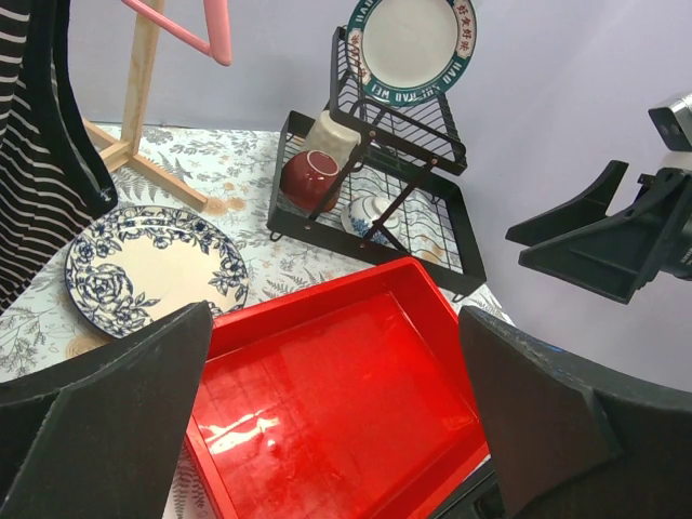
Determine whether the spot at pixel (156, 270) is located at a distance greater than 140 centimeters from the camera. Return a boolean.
false
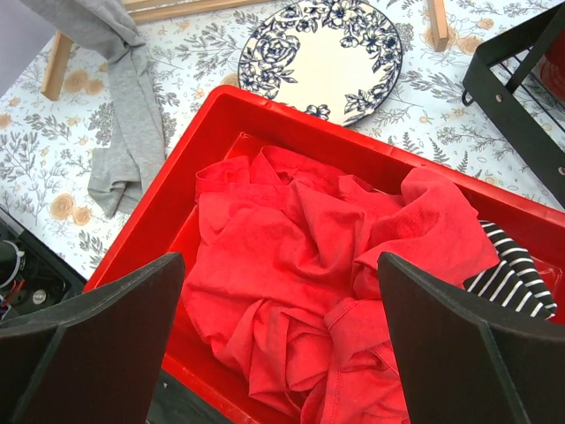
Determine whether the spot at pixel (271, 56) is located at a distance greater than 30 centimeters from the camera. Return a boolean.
true
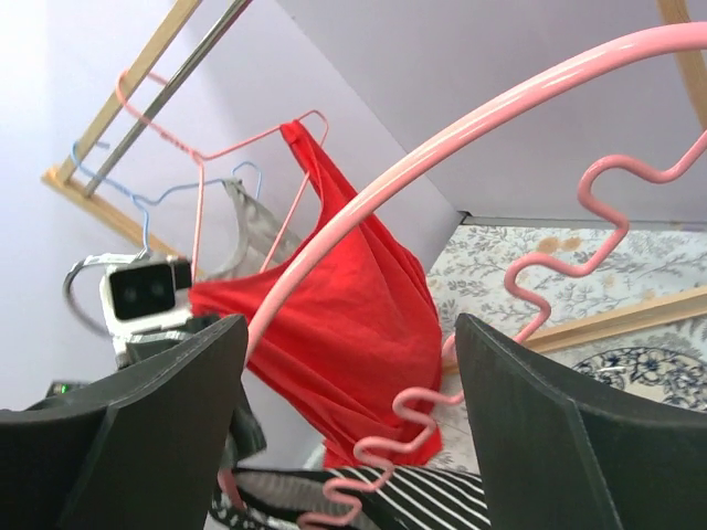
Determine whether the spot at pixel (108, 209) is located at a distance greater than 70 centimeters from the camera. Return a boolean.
false
